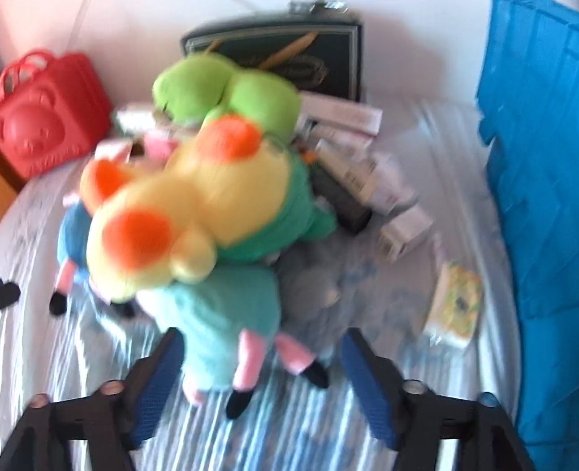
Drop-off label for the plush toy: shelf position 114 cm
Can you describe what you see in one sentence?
A pile of colorful plush toys sits among small boxes and packets on a surface covered with shiny silvery sheeting, with dark gripper fingers at the bottom and a blue container on the right.
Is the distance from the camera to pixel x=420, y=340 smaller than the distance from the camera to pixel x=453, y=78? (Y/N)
Y.
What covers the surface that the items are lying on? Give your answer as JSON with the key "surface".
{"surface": "shiny, wrinkled silvery sheeting"}
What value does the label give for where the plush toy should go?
The label gives a shelf position of 114 cm.
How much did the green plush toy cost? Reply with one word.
Unknown
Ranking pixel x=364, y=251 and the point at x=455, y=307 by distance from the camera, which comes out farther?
Pixel x=364, y=251 lies farther out.
